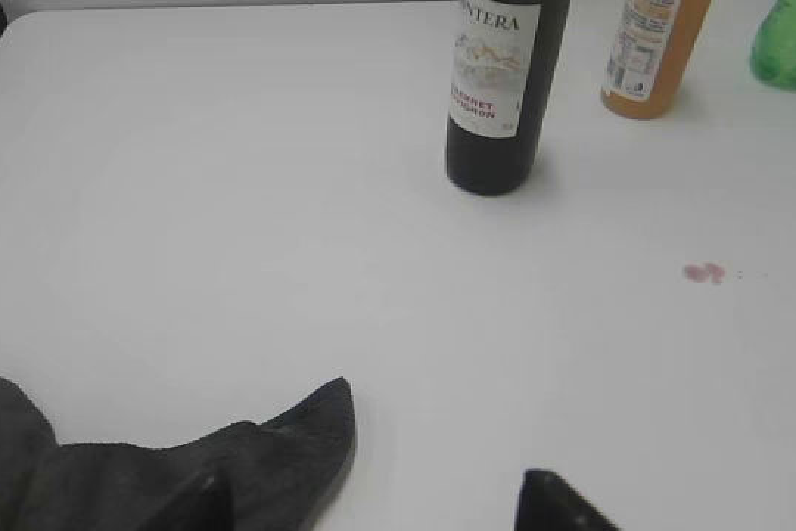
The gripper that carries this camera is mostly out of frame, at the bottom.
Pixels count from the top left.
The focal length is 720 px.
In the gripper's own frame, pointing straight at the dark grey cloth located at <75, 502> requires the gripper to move down.
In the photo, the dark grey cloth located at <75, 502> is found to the left of the gripper.
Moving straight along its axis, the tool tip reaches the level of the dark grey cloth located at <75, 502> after 15.2 cm.
